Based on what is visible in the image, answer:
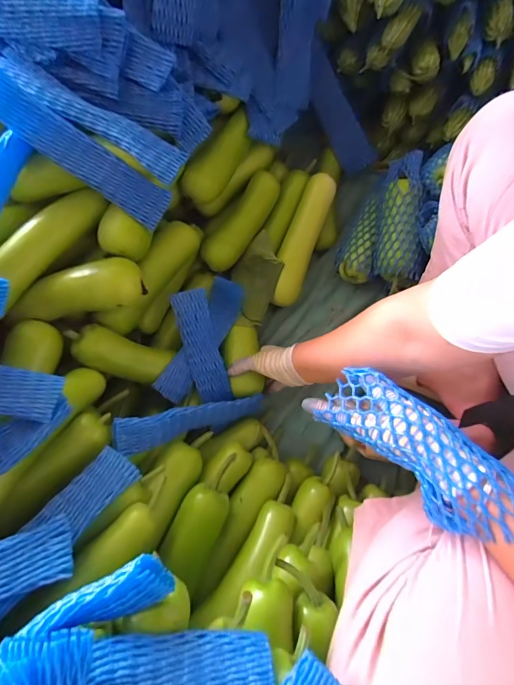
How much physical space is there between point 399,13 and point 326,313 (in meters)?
0.475

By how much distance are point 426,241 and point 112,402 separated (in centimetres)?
55.5

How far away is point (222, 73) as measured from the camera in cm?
56.9

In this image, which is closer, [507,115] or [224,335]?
[507,115]

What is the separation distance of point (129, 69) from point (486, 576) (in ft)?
2.268

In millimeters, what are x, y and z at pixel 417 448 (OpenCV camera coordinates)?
(154, 101, 346)

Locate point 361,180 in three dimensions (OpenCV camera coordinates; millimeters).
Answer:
(212, -329, 737)

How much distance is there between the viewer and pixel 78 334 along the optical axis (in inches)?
20.46

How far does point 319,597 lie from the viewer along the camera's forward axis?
392 mm

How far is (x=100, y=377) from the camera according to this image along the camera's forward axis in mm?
533

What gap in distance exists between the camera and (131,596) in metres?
0.293

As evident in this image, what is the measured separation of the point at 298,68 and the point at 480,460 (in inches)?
25.22

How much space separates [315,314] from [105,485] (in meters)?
0.466

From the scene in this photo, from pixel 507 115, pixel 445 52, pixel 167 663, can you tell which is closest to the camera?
pixel 167 663

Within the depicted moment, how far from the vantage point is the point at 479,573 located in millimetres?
325

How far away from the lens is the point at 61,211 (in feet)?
1.638

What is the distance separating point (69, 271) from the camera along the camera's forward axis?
0.495 meters

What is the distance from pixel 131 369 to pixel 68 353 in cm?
9.0

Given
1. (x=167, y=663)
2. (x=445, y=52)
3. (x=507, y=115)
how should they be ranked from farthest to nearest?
(x=445, y=52) > (x=507, y=115) > (x=167, y=663)

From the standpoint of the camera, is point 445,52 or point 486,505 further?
point 445,52

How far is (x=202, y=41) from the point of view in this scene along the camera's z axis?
1.787 feet

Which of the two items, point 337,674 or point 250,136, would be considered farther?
point 250,136

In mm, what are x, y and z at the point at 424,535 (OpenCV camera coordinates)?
(174, 201, 378)
